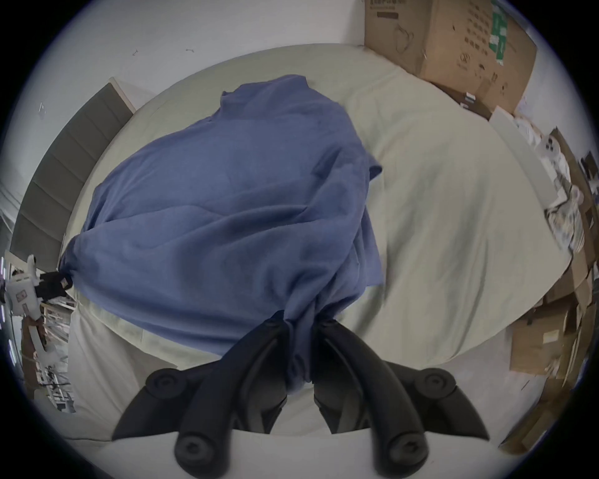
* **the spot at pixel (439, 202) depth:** 0.14 m
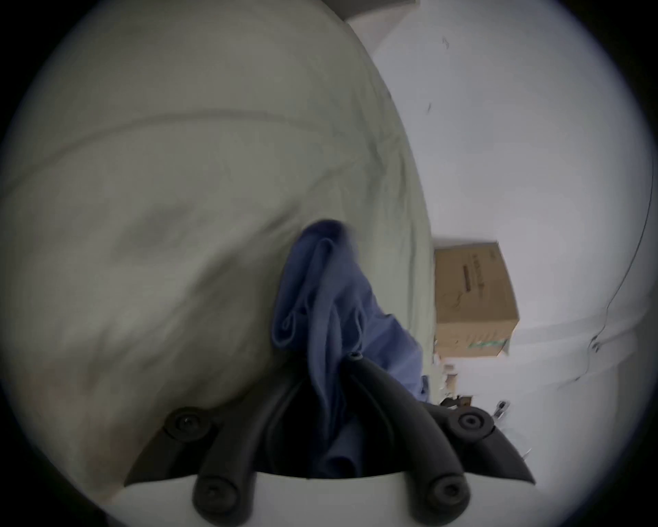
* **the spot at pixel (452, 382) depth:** 1.43 m
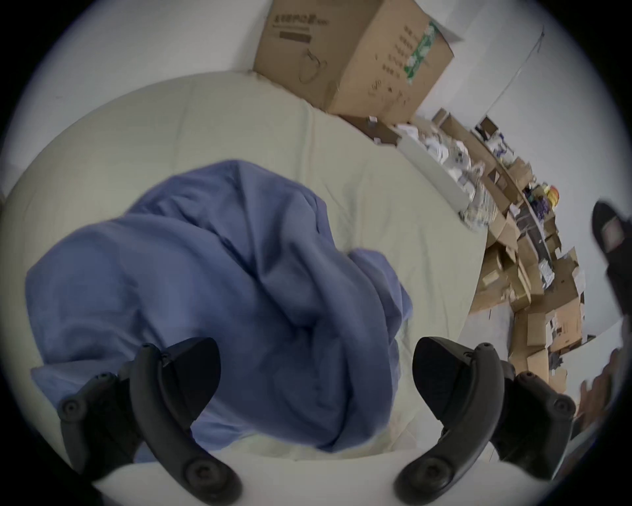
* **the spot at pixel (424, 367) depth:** 0.07 m
